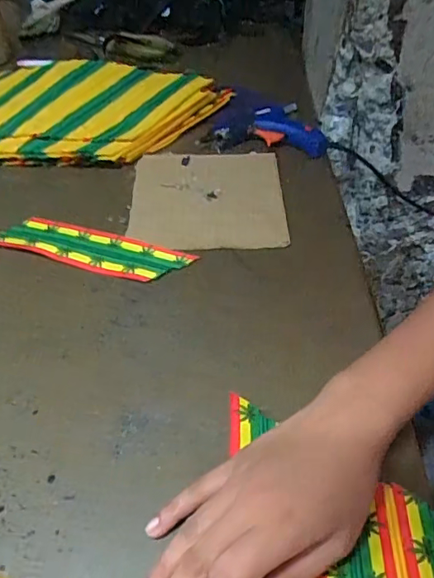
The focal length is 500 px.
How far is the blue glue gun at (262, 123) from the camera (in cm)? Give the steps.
Opposite edges: (209, 132), (329, 142)
True size ~ 14.7 cm
Apparent size = sqrt((329 - 209)**2 + (142 - 132)**2) = 120 px
Depth = focal length * true size / apparent size = 500 * 14.7 / 120 = 61.2 cm
